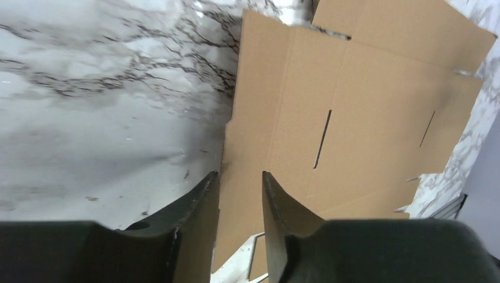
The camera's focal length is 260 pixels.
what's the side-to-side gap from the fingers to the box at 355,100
right by 0.110 m
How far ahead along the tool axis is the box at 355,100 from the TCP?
0.113 m
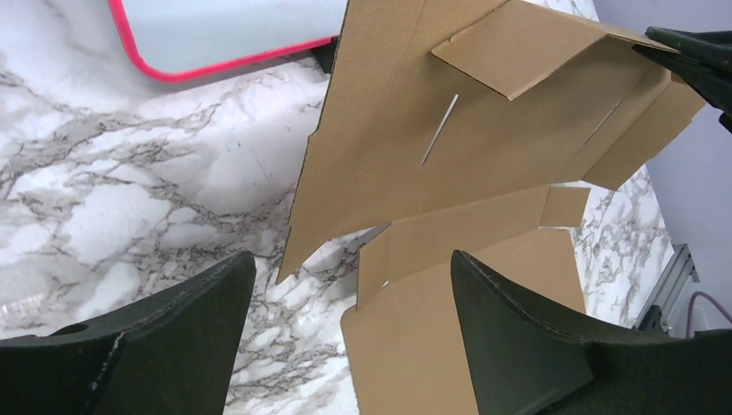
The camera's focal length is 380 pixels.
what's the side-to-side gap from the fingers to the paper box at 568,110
right by 0.189 m
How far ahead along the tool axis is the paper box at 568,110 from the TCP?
0.204 m
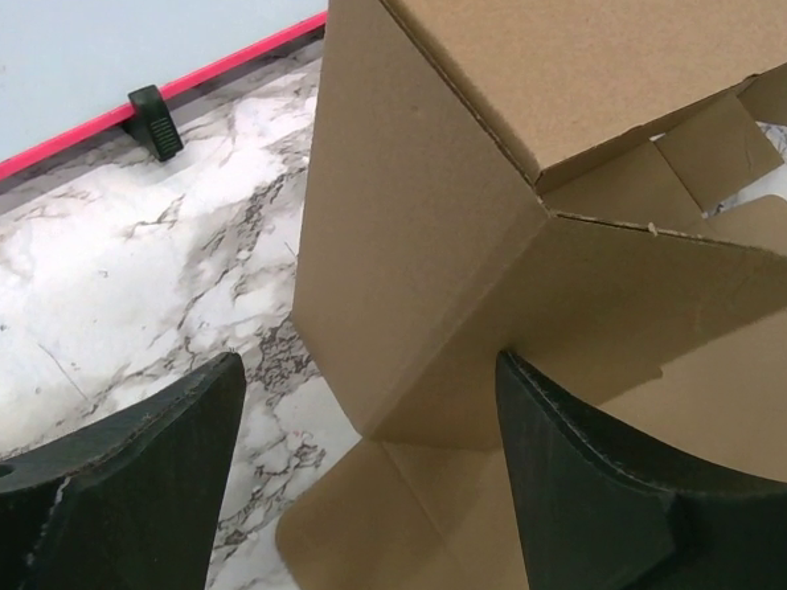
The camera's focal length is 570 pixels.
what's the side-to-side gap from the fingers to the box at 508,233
right by 0.027 m
